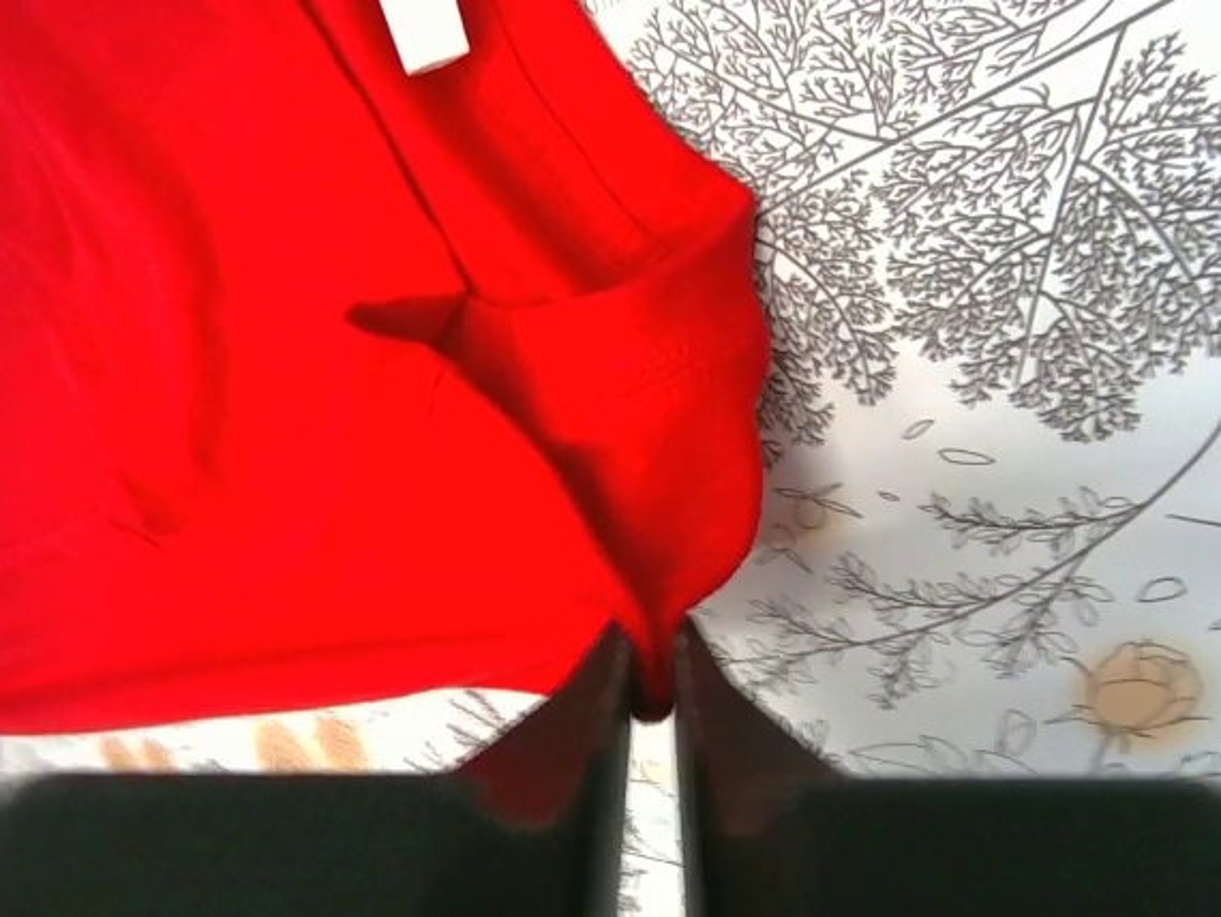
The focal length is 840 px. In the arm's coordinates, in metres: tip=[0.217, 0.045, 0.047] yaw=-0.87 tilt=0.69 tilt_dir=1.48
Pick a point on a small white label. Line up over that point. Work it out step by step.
Small white label: pixel (429, 31)
Spot straight below the gripper: (653, 631)
Offset right in the picture ≈ -0.062 m
Offset up in the picture ≈ 0.101 m
Picture right, in the arm's axes = (cos(yaw), sin(yaw)) = (cos(-0.87), sin(-0.87)) = (0.645, -0.764)
Picture up, in the arm's axes = (-sin(yaw), cos(yaw)) = (0.764, 0.645)
Move = offset right × picture right + offset up × picture up = -0.062 × (0.645, -0.764) + 0.101 × (0.764, 0.645) = (0.037, 0.113) m
Goal = tip + move = (0.217, 0.045) + (0.037, 0.113) = (0.254, 0.158) m
Length of the move = √(0.037² + 0.113²) = 0.119 m
Already lined up (within 0.02 m)? 0.119 ≥ 0.02, so no
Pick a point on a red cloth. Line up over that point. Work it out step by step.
Red cloth: pixel (371, 363)
Spot straight below the gripper: (653, 631)
Offset right in the picture ≈ -0.097 m
Offset up in the picture ≈ 0.032 m
Picture right, in the arm's axes = (cos(yaw), sin(yaw)) = (cos(-0.87), sin(-0.87)) = (0.645, -0.764)
Picture up, in the arm's axes = (-sin(yaw), cos(yaw)) = (0.764, 0.645)
Move = offset right × picture right + offset up × picture up = -0.097 × (0.645, -0.764) + 0.032 × (0.764, 0.645) = (-0.038, 0.095) m
Goal = tip + move = (0.217, 0.045) + (-0.038, 0.095) = (0.179, 0.140) m
Length of the move = √((-0.038)² + 0.095²) = 0.102 m
Already lined up (within 0.02 m)? 0.102 ≥ 0.02, so no
